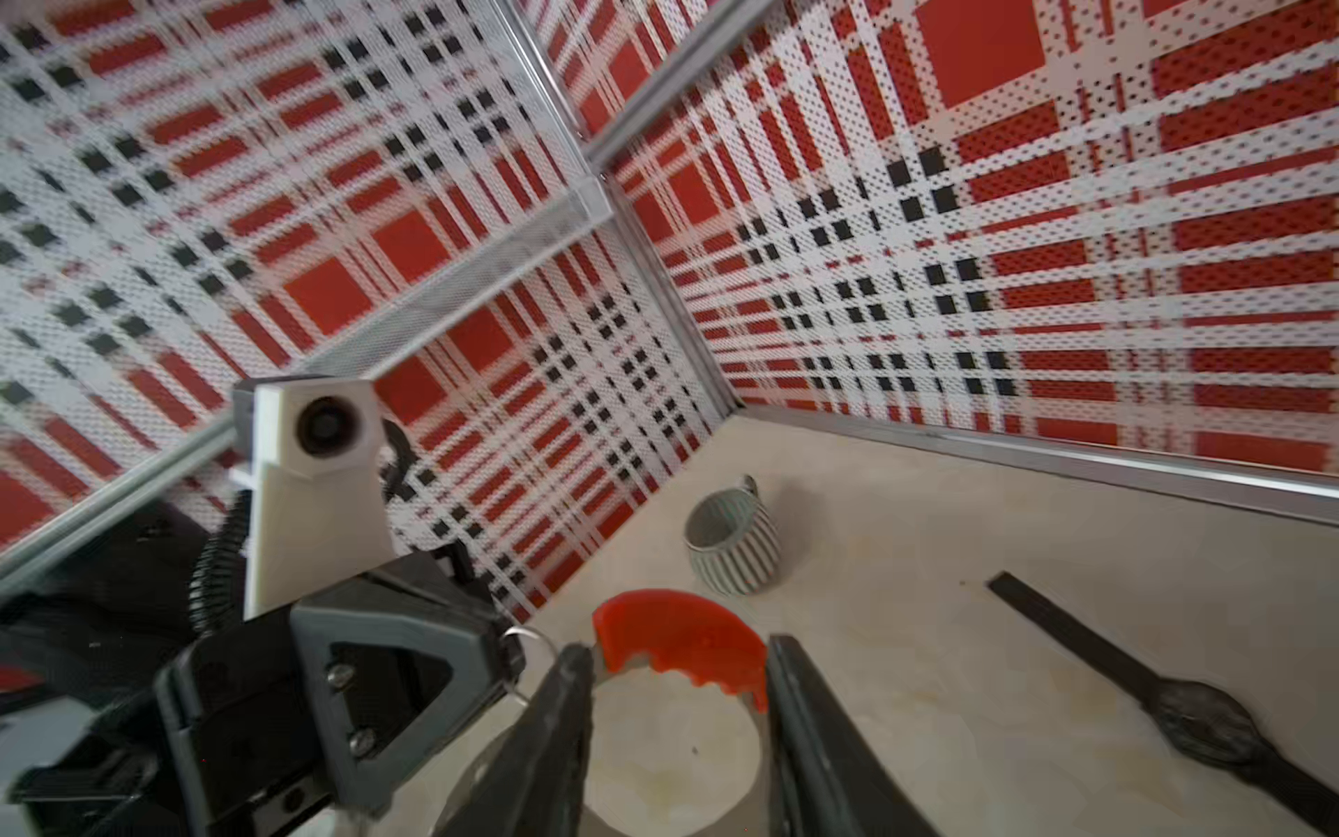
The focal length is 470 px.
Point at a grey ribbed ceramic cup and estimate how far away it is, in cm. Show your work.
Location: (732, 542)
Edge pixels: (690, 558), (772, 524)
Apparent span = √((772 - 690)² + (558 - 524)²) = 89 px
Physical span ≈ 9.2 cm
Depth = focal length × physical span / apparent span = 470 × 9.2 / 89 = 48.6 cm
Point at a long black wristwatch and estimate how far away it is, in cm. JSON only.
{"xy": [1201, 719], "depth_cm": 25.0}
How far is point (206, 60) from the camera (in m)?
0.51
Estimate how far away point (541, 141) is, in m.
0.69
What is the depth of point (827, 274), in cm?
56.4
